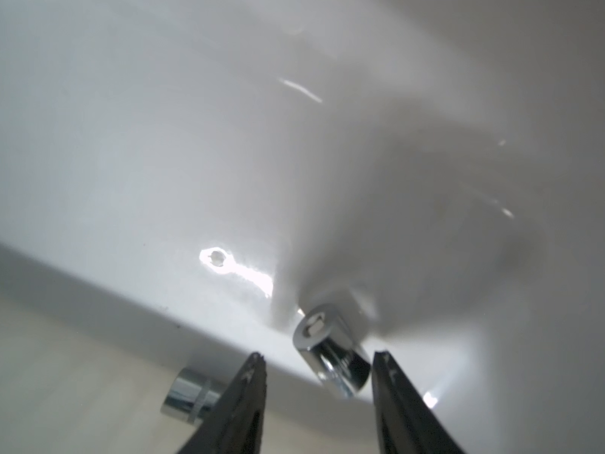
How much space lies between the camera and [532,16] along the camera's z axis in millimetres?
67

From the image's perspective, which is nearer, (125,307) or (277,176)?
(277,176)

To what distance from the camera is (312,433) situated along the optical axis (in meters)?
0.132

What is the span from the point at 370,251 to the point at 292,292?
0.034m

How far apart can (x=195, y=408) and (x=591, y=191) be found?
0.563 ft

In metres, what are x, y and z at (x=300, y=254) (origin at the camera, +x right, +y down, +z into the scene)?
(0.000, 0.009, 0.096)

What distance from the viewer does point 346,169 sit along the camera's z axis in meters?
0.083

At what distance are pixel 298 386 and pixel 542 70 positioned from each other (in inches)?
5.58

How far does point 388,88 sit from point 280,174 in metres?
0.041

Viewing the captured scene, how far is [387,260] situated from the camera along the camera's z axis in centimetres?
9.4

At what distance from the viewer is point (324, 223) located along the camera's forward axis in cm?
9.1

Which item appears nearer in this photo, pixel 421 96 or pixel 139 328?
pixel 421 96

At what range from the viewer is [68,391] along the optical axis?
108mm

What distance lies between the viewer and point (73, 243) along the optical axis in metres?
0.103

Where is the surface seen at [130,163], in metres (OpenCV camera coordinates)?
(-0.059, -0.020, 0.088)

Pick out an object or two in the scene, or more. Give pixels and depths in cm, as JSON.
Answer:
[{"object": "short chrome socket", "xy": [331, 353], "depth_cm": 9.5}]

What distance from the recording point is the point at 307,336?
0.098m
